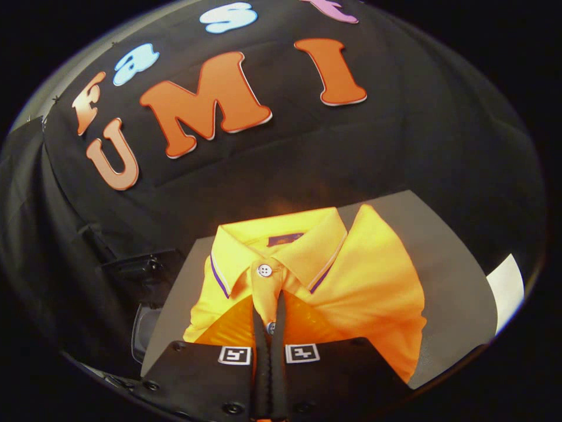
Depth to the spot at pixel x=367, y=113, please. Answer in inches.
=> 19.0 in
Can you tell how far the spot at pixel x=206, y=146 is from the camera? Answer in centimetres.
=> 54.8 cm
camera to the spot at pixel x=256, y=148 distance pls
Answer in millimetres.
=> 564 mm
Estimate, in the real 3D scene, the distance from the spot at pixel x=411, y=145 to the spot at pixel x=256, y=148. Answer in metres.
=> 0.546 m
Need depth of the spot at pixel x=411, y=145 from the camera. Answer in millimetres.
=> 531 mm
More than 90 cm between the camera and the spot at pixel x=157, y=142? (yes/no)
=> No
